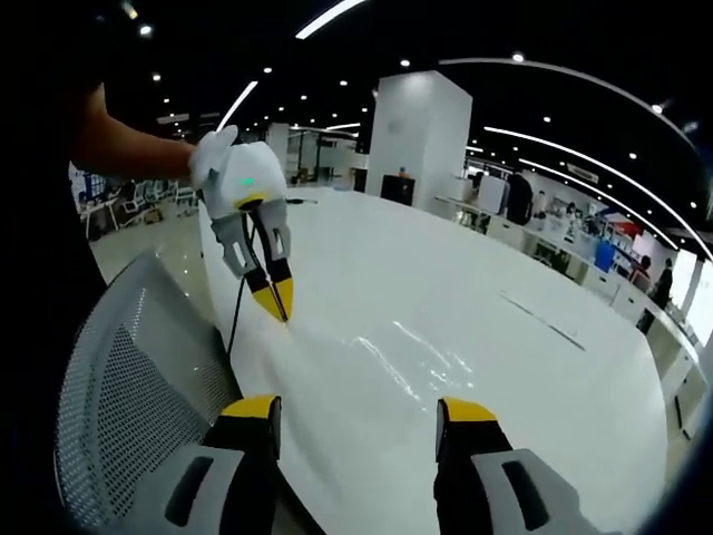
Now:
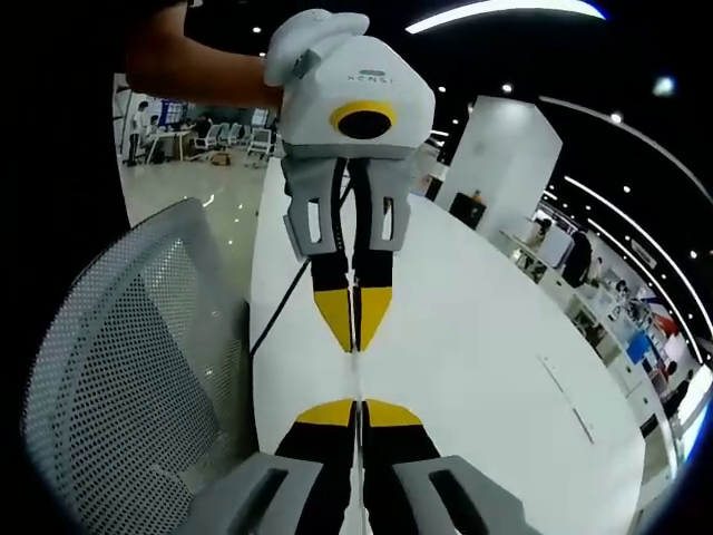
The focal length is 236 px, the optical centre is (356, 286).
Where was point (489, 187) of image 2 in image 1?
[413, 161]
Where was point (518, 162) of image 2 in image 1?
[433, 129]
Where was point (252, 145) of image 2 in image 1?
[178, 193]
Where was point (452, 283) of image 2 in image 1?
[394, 256]
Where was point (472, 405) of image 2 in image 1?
[441, 348]
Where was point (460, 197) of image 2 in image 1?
[388, 179]
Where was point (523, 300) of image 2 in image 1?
[469, 250]
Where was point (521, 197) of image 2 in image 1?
[446, 160]
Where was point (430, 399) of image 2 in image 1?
[398, 354]
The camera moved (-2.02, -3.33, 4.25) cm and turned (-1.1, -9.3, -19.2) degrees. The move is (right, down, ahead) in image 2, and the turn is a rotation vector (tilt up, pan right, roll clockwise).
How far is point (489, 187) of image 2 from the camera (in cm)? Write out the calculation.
Match in image 1: (413, 161)
Lens distortion: too large to triangulate
Estimated depth ≈ 216.7 cm
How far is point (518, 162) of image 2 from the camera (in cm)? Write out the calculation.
Match in image 1: (433, 129)
Lens distortion: too large to triangulate
Estimated depth ≈ 186.9 cm
